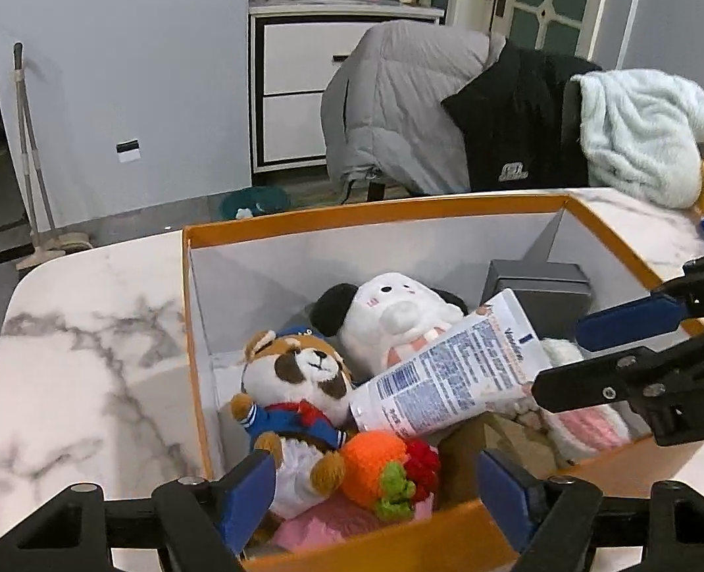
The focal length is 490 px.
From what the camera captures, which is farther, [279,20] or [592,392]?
[279,20]

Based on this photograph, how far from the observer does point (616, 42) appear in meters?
1.066

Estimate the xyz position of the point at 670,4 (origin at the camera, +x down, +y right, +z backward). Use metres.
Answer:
(-0.722, 0.756, -0.868)

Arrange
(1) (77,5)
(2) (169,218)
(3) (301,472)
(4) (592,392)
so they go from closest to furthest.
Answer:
(4) (592,392)
(3) (301,472)
(1) (77,5)
(2) (169,218)

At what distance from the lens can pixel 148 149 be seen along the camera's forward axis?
1715 mm

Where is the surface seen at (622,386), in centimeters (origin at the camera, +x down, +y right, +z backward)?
(3.3, 9.4, -15.0)

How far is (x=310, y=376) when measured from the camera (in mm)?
275

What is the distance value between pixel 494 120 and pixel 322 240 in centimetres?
65.8

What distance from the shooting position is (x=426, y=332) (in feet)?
1.014

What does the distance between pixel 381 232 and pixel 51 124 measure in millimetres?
1676

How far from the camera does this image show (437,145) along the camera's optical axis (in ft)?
3.050

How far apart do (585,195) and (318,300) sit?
0.494m

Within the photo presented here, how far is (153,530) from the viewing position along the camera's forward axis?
0.082 meters

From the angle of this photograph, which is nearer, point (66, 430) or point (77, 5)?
point (66, 430)

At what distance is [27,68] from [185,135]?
687mm

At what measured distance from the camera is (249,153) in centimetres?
190.1

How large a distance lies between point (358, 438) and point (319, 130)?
1.890 meters

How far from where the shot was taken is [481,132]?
0.877 metres

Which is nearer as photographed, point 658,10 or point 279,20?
point 658,10

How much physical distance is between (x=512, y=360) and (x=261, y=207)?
5.671 ft

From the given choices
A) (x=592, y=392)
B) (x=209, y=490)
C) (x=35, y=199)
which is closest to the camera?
(x=209, y=490)

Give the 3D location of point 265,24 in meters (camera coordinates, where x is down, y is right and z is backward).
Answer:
(-0.978, -0.328, -1.621)

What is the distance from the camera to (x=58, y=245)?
62.72 inches
